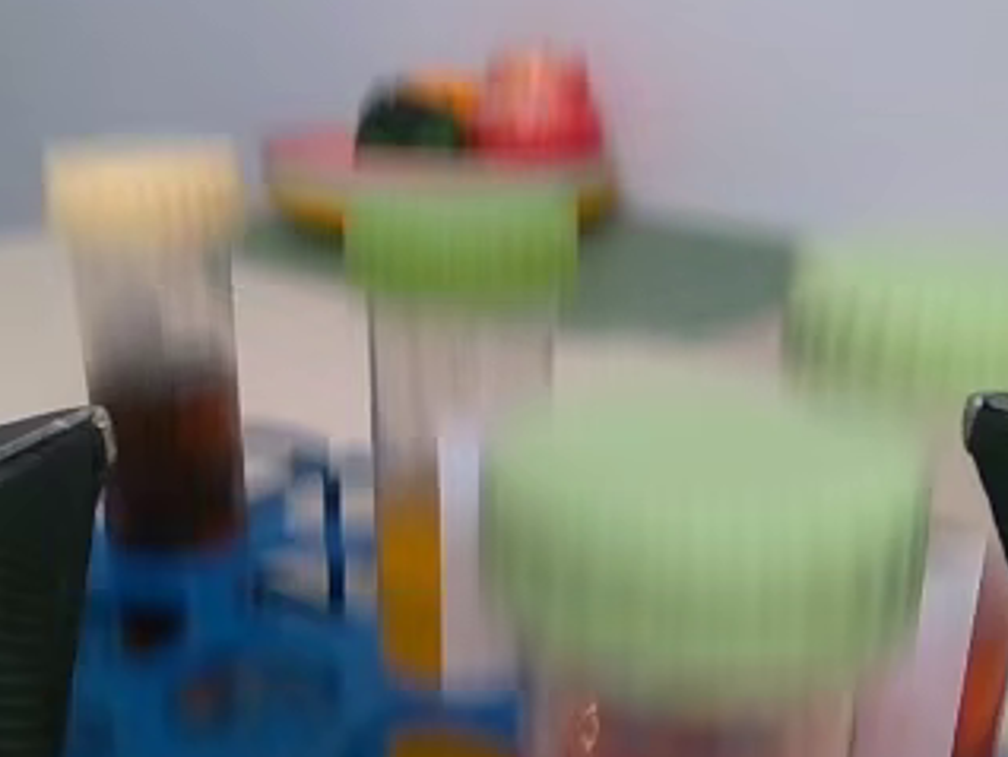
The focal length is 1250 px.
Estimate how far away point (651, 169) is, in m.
0.681
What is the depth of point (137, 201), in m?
0.207
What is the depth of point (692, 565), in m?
0.083
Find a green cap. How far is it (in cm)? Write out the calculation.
Position in the image: (717, 546)
Edge pixels: (483, 547), (924, 547)
Apparent span = 924 - 483 = 441 px
True span ≈ 3.1 cm
Depth = focal length * true span / apparent span = 1250 * 3.1 / 441 = 8.8 cm
